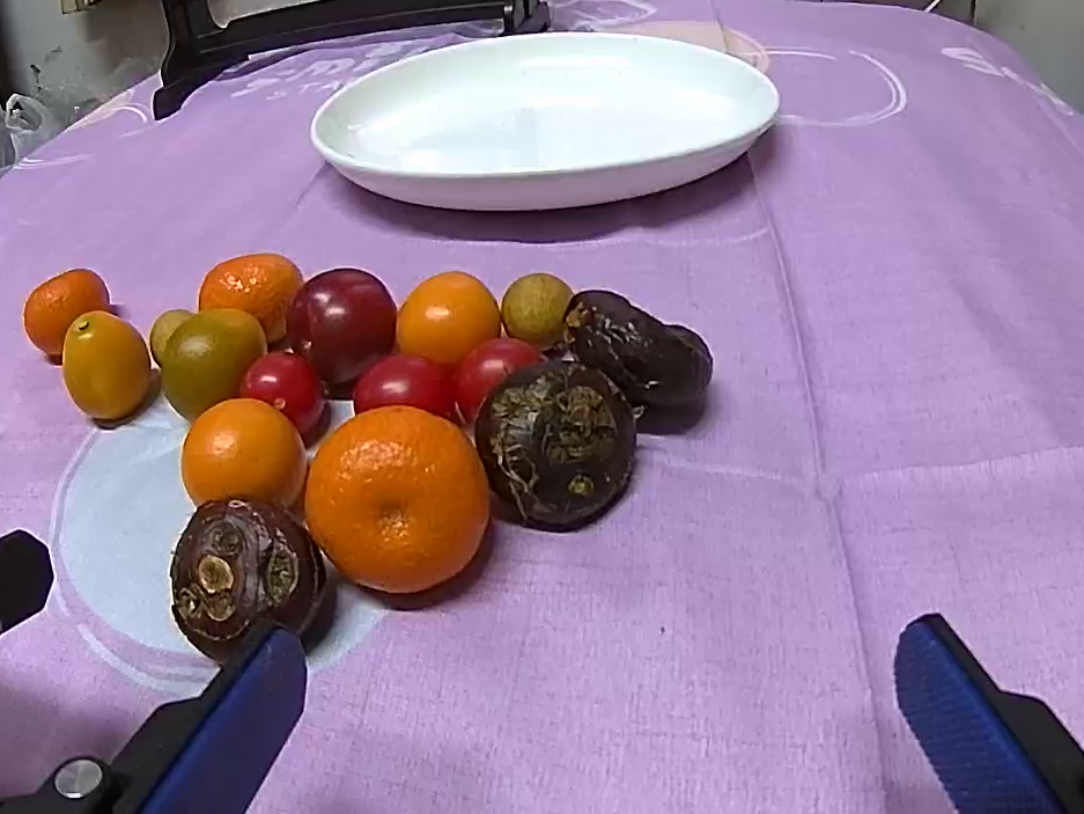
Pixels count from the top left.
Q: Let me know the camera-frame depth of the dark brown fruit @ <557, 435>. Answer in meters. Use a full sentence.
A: The dark brown fruit @ <557, 435> appears at a camera distance of 0.177 m.
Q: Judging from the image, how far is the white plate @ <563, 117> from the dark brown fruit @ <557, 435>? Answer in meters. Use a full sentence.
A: The real-world distance between the white plate @ <563, 117> and the dark brown fruit @ <557, 435> is approximately 0.282 m.
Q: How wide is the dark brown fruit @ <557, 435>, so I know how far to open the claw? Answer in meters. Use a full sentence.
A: The estimated width of the dark brown fruit @ <557, 435> is 0.041 m.
